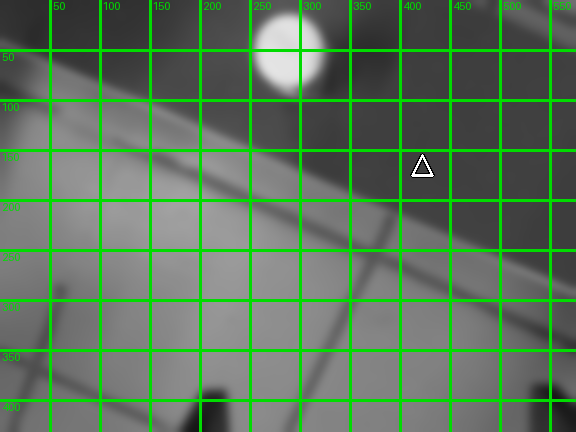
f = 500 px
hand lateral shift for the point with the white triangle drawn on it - 5 cm to the right.
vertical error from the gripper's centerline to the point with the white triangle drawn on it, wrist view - 7 cm up.
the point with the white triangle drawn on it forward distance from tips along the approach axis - 20 cm.
